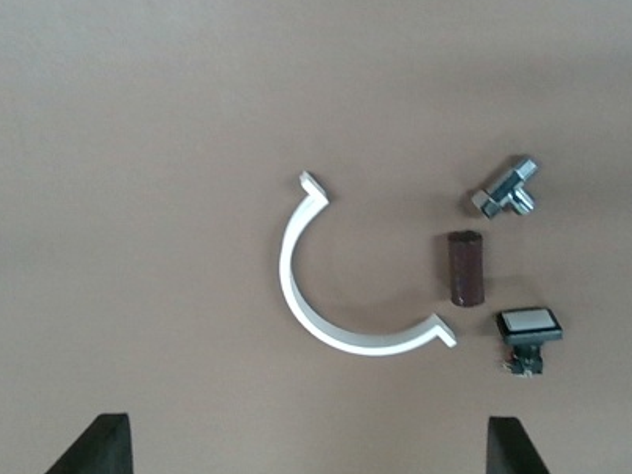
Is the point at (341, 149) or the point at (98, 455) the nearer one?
The point at (98, 455)

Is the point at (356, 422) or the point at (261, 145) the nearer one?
The point at (261, 145)

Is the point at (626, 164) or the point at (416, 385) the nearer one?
The point at (626, 164)

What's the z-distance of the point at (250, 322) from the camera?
~557 millimetres

